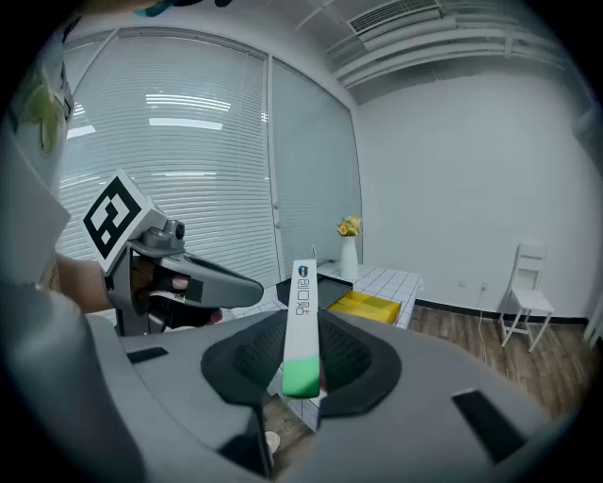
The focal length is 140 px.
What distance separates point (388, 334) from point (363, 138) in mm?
1925

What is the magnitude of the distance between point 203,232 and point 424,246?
1.837m

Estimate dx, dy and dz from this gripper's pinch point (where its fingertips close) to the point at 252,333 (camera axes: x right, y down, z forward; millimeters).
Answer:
(-21, -2, -39)

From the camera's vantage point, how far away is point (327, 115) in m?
1.089

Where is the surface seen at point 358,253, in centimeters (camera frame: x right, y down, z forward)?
(64.0, 14.9, 155.7)

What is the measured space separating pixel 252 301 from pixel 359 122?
2.052m

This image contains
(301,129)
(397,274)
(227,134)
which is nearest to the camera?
(227,134)

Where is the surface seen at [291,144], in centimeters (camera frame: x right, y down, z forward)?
(-7.2, -63.0, 83.3)

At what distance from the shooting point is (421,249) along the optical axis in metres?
1.244

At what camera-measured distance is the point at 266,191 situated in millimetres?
741

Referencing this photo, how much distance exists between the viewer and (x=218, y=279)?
0.380 ft

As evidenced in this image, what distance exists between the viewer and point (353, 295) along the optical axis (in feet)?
1.752

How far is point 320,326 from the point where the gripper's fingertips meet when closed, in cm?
2.6

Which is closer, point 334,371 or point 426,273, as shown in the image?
point 334,371

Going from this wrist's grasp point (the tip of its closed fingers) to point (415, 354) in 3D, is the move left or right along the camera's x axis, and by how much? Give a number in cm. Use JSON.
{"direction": "right", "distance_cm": 5.6}

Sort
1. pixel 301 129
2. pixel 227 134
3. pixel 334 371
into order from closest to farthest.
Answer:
pixel 334 371
pixel 227 134
pixel 301 129

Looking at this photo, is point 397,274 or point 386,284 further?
point 397,274

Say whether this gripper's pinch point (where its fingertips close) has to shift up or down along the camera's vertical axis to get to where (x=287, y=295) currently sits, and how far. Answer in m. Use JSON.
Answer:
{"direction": "down", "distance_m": 0.165}

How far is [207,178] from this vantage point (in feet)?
1.762

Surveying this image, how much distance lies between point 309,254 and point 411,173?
1336mm

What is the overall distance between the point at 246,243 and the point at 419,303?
76.44 inches

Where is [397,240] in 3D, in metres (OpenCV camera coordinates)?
(1.034, -0.002, 1.387)

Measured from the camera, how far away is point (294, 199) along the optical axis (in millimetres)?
874

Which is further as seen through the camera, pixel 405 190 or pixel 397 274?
pixel 405 190

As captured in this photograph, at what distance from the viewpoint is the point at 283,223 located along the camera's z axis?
32.41 inches

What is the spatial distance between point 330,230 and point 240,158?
811mm

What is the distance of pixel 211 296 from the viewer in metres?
0.111
